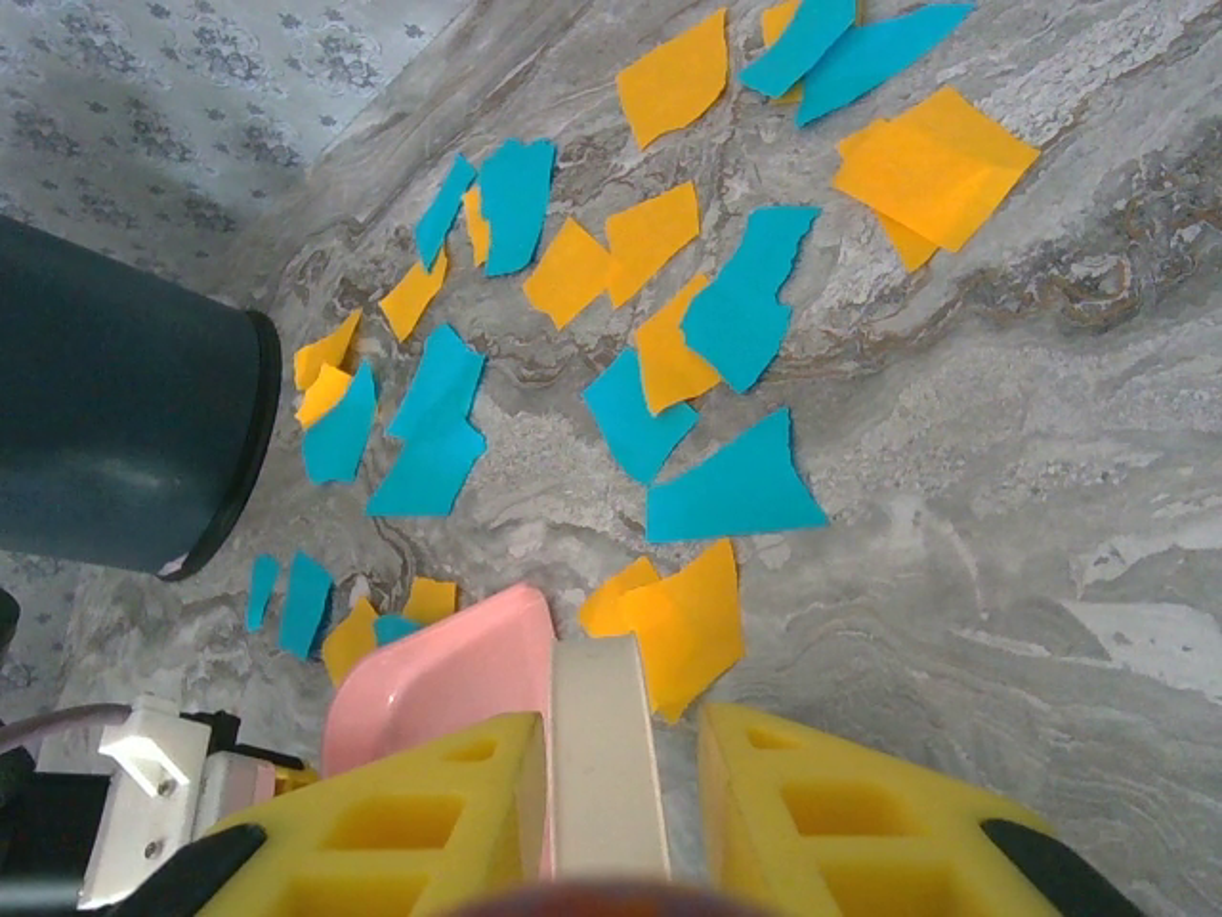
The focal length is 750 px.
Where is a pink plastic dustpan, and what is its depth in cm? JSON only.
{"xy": [478, 663], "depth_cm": 32.3}
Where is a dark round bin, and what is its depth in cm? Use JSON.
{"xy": [138, 383], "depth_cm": 49.6}
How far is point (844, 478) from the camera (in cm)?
24.7
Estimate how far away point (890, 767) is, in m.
0.072
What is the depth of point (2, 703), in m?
0.720
